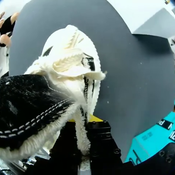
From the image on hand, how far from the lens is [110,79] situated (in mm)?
165

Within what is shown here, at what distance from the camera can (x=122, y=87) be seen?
168mm

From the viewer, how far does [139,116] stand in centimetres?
18.3

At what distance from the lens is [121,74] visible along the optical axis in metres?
0.164

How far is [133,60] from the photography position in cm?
16.1

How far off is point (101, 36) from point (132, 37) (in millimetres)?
94

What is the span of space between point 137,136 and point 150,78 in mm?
198

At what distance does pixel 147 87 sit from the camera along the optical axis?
0.172 m

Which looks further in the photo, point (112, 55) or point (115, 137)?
point (115, 137)

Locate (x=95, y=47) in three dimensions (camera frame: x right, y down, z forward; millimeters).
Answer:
(19, -87, 155)

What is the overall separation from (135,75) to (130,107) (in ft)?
0.271

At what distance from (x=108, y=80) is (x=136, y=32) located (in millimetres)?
170

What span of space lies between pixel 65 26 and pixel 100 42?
0.100 m

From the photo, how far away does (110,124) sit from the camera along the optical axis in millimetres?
180

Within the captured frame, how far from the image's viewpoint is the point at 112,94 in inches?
6.66

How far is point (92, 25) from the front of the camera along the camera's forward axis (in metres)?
0.146

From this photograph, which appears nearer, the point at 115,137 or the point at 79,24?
the point at 79,24

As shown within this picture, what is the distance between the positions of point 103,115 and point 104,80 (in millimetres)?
82

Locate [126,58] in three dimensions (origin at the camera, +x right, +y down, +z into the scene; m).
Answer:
(0.095, -0.068, 0.160)

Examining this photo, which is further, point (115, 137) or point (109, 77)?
point (115, 137)

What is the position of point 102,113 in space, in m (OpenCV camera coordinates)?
(0.036, 0.061, 0.175)
